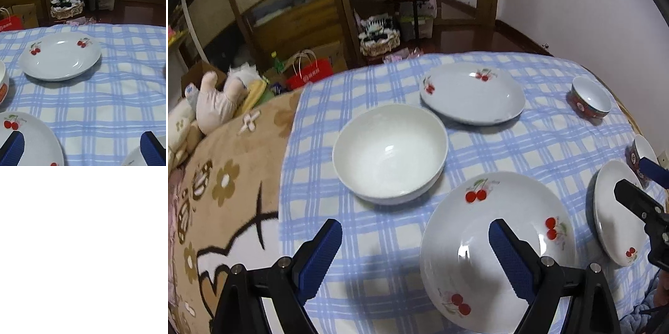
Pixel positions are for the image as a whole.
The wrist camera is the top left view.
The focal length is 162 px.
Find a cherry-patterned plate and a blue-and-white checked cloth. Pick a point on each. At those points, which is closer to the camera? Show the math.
Cherry-patterned plate: pixel (61, 56), depth ≈ 38.4 cm
Blue-and-white checked cloth: pixel (109, 98), depth ≈ 28.7 cm
Depths: 28.7 < 38.4
Answer: blue-and-white checked cloth
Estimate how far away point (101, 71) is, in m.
0.337
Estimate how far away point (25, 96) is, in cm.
30.8
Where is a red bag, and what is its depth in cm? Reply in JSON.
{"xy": [4, 25], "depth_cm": 92.4}
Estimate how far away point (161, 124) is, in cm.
24.6
